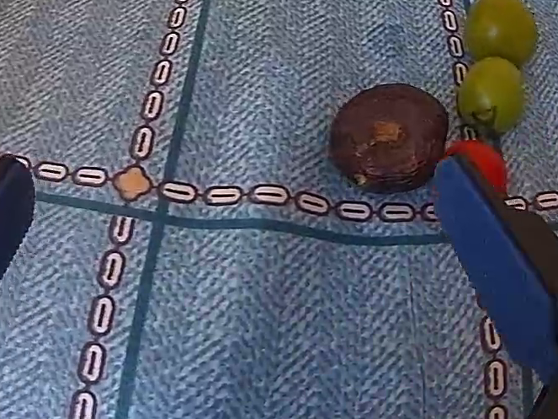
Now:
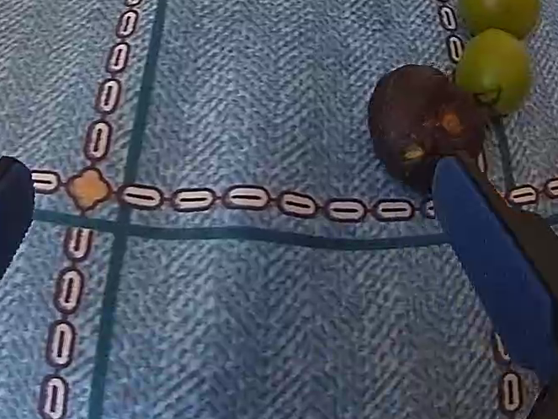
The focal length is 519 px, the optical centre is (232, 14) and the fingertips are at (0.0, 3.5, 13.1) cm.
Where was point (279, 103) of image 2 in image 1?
[300, 117]
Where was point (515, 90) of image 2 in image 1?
[509, 111]
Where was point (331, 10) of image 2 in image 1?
[350, 37]
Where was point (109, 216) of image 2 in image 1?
[150, 207]
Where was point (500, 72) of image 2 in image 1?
[496, 94]
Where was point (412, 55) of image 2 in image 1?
[421, 78]
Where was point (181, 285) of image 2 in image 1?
[209, 267]
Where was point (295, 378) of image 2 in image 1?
[304, 352]
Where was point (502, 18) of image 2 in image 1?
[503, 47]
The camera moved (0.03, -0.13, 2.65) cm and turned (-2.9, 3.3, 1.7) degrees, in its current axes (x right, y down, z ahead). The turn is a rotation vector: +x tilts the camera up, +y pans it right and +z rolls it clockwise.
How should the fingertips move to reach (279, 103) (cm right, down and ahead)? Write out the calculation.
Match in image 1: (300, 117)
Lens distortion: small
Corrected for the turn = (300, 117) rotated by (2.9, -3.3, -1.7) degrees = (272, 88)
Parallax in y = 88 - 103 = -15 px
Pixels from centre = 88 - 14 = 74 px
Depth = (focal length × move down - pixels from centre × move ahead) / parallax = (519 × (-0.13) - 74 × 2.65) / (-15) = (-67.47 - 196.1) / (-15) = -263.57 / (-15) = 17.6 cm
Right of the camera = (x - centre x) × depth / focal length = (279 - 232) × 17.6 / 519 = 1.6 cm
Down from the camera = (y - centre y) × depth / focal length = (103 - 14) × 17.6 / 519 = 3.0 cm
From the fingertips = (right, down, depth) - fingertips = (1.6, 3.0, 17.6) - (0.0, 3.5, 13.1) = (1.6, -0.5, 4.5) cm
Between the fingers? no
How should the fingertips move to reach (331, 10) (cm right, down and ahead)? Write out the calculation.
Match in image 1: (350, 37)
Lens distortion: too large to triangulate
Estimated depth ≈ 20.3 cm
Right of the camera = (x - centre x) × depth / focal length = (331 - 232) × 20.3 / 519 = 3.9 cm
Down from the camera = (y - centre y) × depth / focal length = (10 - 14) × 20.3 / 519 = -0.2 cm
From the fingertips = (right, down, depth) - fingertips = (3.9, -0.2, 20.3) - (0.0, 3.5, 13.1) = (3.9, -3.7, 7.2) cm
Between the fingers? no
